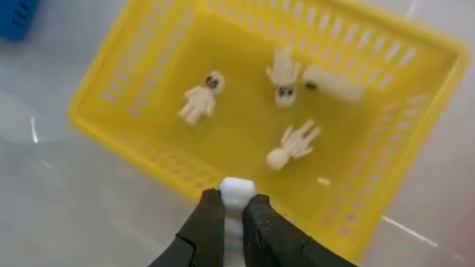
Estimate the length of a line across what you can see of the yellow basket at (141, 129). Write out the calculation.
Real size ~ 15.3 cm
Edges: (111, 31), (415, 158)
Size in pixels = sqrt((415 - 111)**2 + (158 - 31)**2) = 329 px
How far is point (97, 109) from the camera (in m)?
0.178
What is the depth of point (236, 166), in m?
0.203
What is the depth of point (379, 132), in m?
0.176
